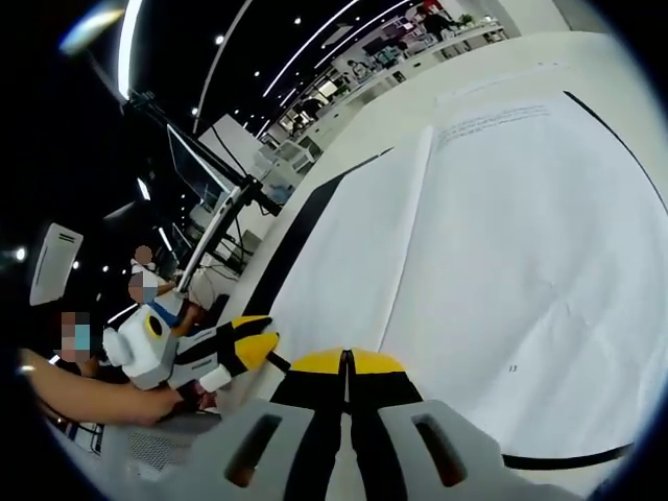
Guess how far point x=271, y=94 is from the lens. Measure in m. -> 4.252
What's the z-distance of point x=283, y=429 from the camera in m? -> 0.047
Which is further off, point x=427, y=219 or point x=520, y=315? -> point x=427, y=219
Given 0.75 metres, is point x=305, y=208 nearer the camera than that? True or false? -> true
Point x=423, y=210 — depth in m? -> 0.157
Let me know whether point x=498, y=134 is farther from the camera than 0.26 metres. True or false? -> false
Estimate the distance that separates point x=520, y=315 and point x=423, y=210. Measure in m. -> 0.108
